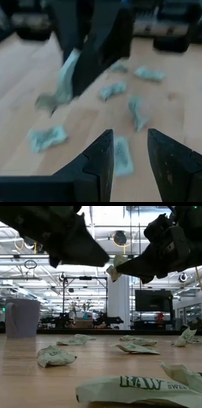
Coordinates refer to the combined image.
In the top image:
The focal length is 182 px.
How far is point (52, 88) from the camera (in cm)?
35.9
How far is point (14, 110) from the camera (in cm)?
31.8
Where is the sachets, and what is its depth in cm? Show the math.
Position in the image: (46, 137)
Endpoints: (30, 142), (64, 132)
Span in pixels = sqrt((64 - 30)^2 + (142 - 132)^2) = 35 px
Real span ≈ 5.1 cm
Depth = focal length * real span / span in pixels = 182 * 5.1 / 35 = 26.5 cm
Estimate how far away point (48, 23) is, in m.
0.18
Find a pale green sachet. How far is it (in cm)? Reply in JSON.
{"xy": [67, 76], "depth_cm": 12.8}
